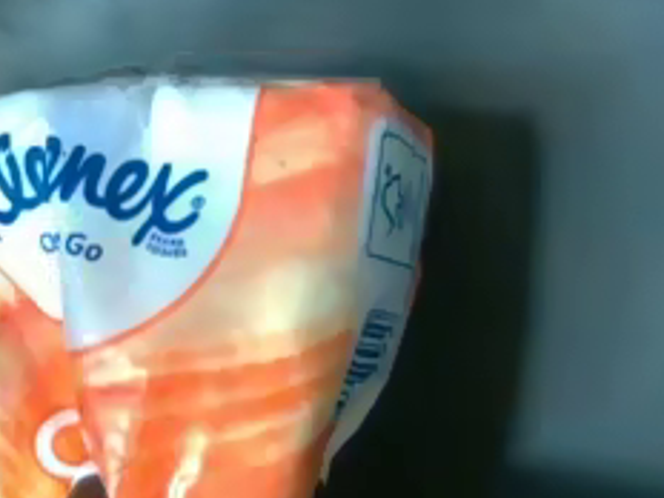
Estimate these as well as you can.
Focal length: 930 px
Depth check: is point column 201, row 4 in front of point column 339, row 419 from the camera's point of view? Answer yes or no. No
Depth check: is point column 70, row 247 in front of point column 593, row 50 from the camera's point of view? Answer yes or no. Yes
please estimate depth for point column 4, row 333 8.7 centimeters
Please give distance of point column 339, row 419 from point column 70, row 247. 2.7 centimeters
